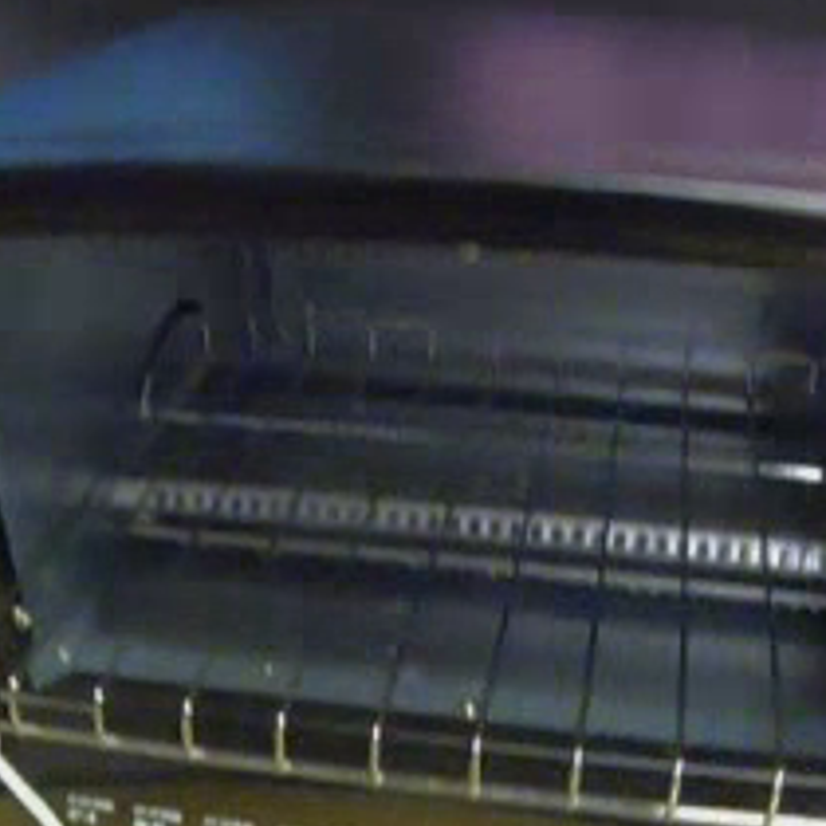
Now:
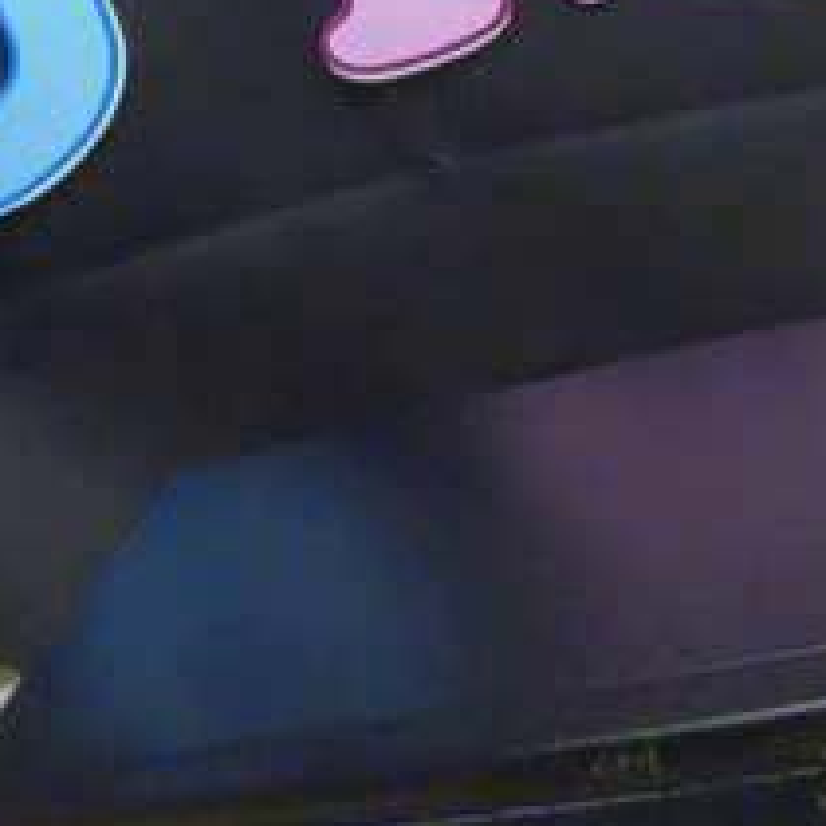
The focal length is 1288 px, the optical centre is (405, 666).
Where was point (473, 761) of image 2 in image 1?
[704, 208]
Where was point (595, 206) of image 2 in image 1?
out of view
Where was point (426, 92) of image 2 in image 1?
out of view
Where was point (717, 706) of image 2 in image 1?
out of view
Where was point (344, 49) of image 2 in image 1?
out of view
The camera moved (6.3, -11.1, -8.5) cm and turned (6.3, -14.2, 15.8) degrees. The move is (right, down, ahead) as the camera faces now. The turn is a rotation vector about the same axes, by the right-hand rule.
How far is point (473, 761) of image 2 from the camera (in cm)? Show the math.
Match in image 1: (704, 208)
Lens distortion: too large to triangulate
Depth by eye ≈ 28.6 cm
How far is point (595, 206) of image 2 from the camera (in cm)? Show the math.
Match in image 1: out of view, so can't triangulate
Depth by eye ≈ 70.9 cm
